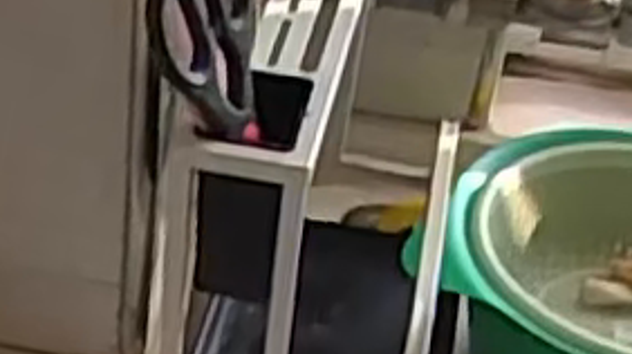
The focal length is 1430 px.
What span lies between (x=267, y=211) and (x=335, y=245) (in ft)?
0.963

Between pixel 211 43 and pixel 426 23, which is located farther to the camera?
pixel 426 23

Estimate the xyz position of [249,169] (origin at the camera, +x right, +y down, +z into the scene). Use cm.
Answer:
(-3.1, -0.4, 66.2)

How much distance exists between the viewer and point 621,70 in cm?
115.4

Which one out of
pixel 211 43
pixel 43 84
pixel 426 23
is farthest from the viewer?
pixel 426 23

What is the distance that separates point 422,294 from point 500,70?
418 millimetres

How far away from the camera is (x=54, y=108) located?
2.836ft

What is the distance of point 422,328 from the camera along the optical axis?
74.2 cm

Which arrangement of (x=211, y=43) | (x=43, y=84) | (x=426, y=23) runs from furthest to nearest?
(x=426, y=23) → (x=43, y=84) → (x=211, y=43)

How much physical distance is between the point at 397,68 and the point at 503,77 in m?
0.134

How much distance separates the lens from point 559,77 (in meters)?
1.144

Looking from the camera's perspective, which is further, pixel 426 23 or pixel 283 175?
pixel 426 23

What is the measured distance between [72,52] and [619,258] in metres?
0.365

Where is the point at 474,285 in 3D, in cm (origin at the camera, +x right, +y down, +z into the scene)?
(8.8, 6.1, 80.5)

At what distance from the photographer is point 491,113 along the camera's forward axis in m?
1.104

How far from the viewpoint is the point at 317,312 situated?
91.6cm

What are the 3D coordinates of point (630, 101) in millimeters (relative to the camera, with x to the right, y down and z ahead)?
(245, -58, 1145)

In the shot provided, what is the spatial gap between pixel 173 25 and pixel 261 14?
0.172 m

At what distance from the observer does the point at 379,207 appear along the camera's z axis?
40.87 inches

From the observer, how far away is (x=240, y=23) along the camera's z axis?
660 mm

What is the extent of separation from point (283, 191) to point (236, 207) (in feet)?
0.083

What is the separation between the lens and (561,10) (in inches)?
37.24

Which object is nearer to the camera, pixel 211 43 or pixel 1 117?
pixel 211 43
